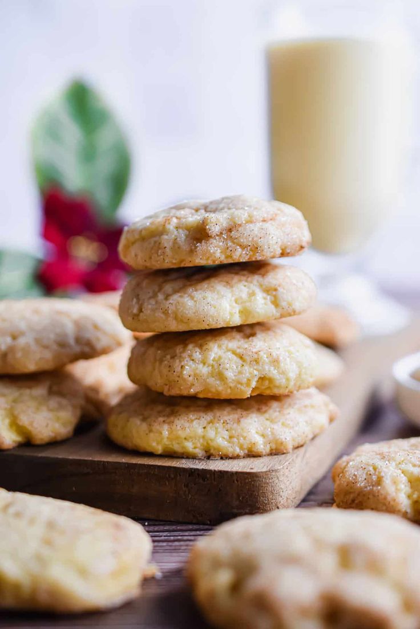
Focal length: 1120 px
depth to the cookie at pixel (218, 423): 35.4 centimetres
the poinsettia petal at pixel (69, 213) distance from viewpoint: 51.6 centimetres
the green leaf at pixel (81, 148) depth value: 56.8 centimetres
